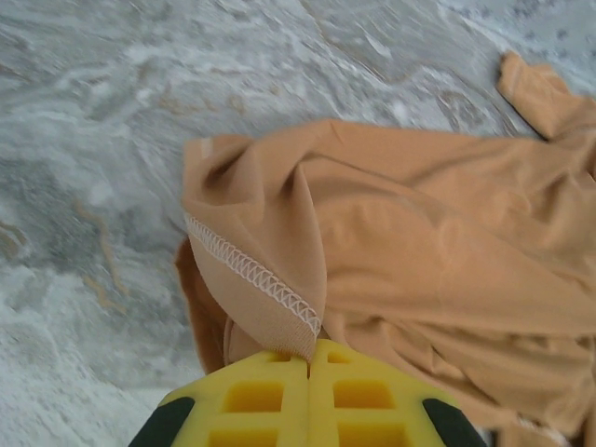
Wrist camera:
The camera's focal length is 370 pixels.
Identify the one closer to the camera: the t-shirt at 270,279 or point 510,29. The t-shirt at 270,279.
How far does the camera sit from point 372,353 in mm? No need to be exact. 213 mm.
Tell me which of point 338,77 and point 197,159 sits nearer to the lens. Point 197,159.
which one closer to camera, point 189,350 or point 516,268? Point 189,350.
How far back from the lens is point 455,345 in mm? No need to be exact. 227 mm.
